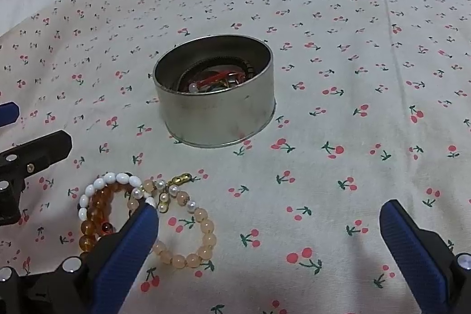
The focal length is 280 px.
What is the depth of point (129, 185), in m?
0.178
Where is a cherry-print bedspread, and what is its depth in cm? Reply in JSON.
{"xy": [404, 142], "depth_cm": 17.4}
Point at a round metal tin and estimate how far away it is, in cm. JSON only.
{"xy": [217, 105], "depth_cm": 17.9}
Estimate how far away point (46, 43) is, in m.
0.314
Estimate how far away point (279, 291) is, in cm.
12.2
